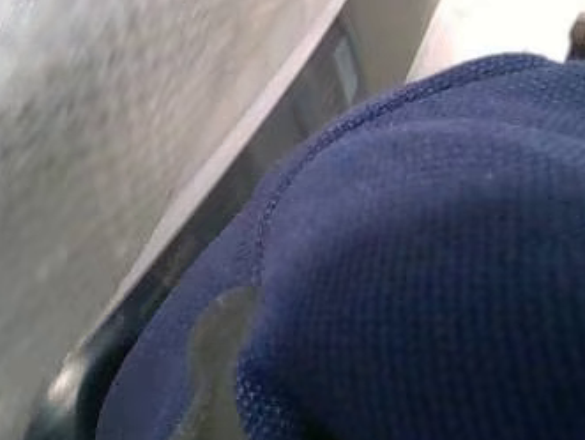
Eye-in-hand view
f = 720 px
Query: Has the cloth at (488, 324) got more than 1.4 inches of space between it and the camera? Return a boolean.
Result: True
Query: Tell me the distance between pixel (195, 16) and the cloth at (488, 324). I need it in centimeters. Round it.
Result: Approx. 16 centimeters.
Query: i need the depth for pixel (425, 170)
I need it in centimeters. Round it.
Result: Approx. 6 centimeters.
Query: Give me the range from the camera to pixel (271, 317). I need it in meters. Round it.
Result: Approx. 0.06 meters.
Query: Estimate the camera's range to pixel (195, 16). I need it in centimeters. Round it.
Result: Approx. 20 centimeters.
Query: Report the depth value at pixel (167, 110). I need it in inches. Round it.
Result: Approx. 8 inches.
